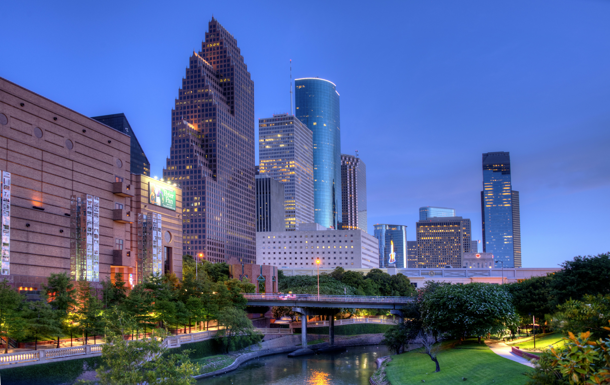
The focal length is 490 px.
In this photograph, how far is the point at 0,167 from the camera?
225ft

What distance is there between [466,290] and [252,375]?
111ft

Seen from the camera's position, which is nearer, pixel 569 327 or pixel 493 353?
pixel 569 327

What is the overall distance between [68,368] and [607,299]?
52881 millimetres

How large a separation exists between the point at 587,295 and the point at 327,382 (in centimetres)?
4676

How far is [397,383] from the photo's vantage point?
5841 cm

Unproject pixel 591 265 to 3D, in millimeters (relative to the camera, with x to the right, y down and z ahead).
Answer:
(38279, 9751, 65500)

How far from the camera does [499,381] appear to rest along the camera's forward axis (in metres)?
46.5

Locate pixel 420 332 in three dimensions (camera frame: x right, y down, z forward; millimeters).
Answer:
(17516, 21160, 74312)

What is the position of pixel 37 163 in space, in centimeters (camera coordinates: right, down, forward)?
(-4087, -443, 7500)

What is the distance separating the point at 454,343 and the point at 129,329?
49.5m

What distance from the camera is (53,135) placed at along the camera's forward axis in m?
78.9

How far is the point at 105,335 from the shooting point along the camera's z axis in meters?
42.9

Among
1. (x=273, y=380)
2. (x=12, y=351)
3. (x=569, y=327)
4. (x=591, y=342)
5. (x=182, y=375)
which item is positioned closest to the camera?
(x=591, y=342)

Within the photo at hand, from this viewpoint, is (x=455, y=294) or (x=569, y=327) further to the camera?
(x=455, y=294)

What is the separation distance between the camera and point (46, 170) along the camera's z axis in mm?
76562

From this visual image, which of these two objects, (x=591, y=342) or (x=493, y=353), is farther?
(x=493, y=353)

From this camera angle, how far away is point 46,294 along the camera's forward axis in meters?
63.9

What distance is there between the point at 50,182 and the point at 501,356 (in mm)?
69033

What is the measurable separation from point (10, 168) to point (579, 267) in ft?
265

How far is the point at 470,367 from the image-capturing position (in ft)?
181

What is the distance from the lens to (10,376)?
157ft

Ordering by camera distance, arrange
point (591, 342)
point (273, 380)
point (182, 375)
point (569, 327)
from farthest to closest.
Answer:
1. point (273, 380)
2. point (182, 375)
3. point (569, 327)
4. point (591, 342)
